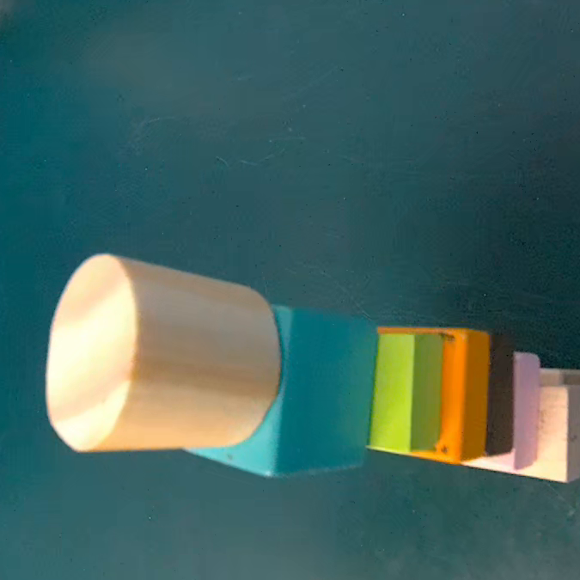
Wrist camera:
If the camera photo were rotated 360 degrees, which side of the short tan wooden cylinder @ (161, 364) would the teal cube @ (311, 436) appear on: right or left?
Right.

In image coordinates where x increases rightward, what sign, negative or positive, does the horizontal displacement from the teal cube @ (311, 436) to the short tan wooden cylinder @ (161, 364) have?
Negative.

